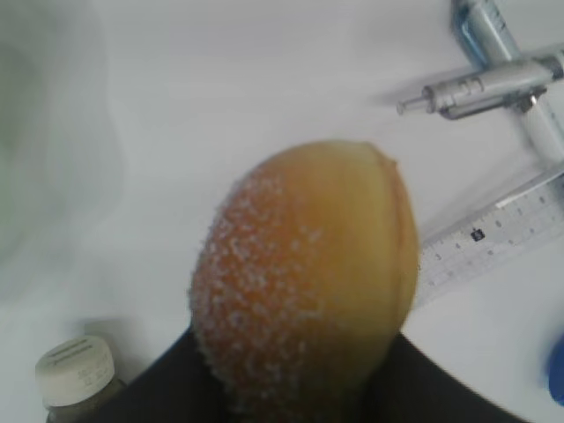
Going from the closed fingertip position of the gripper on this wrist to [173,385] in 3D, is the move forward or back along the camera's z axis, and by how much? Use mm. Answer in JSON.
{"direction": "back", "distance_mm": 49}

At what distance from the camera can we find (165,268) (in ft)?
0.73

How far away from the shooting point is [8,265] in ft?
0.74

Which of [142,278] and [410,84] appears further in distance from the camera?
[142,278]

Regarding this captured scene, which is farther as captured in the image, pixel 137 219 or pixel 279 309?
pixel 137 219

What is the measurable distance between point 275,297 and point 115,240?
0.562ft

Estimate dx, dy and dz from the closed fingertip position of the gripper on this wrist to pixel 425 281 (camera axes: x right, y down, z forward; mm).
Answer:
(67, 10, 93)

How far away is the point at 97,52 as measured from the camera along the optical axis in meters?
0.20

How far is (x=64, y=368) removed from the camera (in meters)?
0.19

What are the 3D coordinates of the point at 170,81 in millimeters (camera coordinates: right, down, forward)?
(-51, -52, 197)

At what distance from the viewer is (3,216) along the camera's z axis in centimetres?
22.0

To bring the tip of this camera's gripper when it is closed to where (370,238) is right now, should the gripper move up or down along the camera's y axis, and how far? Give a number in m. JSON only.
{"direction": "up", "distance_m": 0.025}

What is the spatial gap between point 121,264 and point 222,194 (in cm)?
6.6

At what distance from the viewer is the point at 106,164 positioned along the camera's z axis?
20.9cm

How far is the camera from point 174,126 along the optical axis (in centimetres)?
20.2

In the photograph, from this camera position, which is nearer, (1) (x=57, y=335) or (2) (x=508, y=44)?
(2) (x=508, y=44)

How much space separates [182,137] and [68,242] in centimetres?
8.3

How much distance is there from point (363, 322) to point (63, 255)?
196 mm

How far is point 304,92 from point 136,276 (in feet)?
0.41

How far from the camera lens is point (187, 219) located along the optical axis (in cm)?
21.4

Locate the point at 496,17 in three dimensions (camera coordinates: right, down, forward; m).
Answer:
(0.085, -0.072, 0.174)

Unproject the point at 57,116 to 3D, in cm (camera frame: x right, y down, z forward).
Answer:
(-10.5, -3.8, 20.5)

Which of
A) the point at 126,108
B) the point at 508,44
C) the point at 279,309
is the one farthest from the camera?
the point at 126,108

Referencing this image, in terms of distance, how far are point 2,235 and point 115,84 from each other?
0.10 m

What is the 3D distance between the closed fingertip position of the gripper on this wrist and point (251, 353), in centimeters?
5.0

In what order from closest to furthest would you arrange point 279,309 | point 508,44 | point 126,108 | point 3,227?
point 279,309
point 508,44
point 126,108
point 3,227

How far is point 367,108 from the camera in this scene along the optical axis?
0.635 feet
